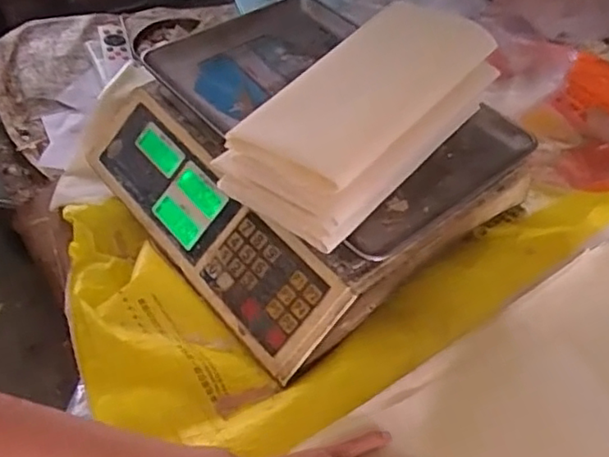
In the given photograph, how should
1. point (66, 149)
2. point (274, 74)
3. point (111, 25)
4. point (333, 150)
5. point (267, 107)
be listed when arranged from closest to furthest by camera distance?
point (333, 150)
point (267, 107)
point (274, 74)
point (66, 149)
point (111, 25)

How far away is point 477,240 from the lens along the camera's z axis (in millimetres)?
613

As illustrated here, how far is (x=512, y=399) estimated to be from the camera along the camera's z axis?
48.5 cm

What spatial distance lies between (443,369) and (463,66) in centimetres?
26.0

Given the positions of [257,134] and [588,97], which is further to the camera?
[588,97]

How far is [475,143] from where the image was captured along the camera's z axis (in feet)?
1.891

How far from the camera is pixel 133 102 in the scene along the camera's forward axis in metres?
0.638

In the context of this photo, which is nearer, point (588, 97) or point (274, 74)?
point (274, 74)

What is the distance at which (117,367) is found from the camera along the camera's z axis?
48.7 centimetres

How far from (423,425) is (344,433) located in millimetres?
64

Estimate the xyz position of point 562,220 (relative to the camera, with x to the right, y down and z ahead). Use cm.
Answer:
(26.4, -0.8, 62.5)

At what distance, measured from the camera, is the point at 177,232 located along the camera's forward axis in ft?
1.861

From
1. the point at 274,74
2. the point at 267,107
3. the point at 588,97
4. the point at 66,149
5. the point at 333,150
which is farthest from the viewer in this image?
the point at 588,97

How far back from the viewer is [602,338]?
1.745ft

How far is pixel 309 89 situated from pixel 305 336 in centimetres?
20.3

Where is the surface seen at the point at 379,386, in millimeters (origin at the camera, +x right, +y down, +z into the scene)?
(59, 125, 480)

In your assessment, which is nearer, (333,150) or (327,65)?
(333,150)

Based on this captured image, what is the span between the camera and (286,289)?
0.507 m

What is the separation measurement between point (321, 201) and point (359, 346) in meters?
0.144

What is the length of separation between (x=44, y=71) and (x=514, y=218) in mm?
650

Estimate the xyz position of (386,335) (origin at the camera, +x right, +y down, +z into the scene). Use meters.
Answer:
(0.070, 0.091, 0.521)

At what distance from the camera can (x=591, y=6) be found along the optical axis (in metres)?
0.887

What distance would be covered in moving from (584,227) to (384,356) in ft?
0.885
